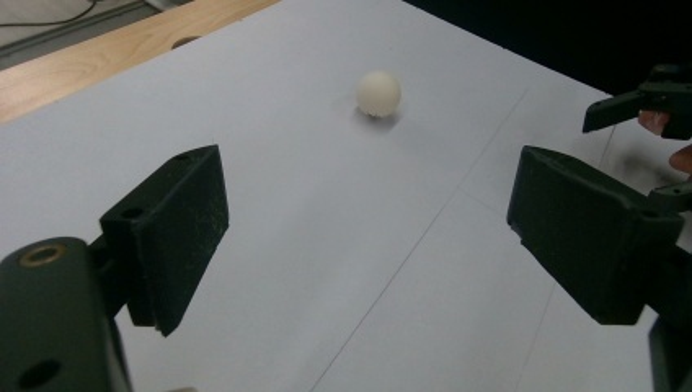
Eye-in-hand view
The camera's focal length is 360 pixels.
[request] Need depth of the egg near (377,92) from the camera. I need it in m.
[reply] Depth: 0.298 m.
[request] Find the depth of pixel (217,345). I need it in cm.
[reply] 19.2 cm, roughly.
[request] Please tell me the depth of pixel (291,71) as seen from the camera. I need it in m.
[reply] 0.352 m or so.
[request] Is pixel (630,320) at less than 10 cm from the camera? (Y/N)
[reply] Y
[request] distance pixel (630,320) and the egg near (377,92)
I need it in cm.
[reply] roughly 25.4 cm
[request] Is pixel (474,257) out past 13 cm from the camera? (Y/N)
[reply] Y
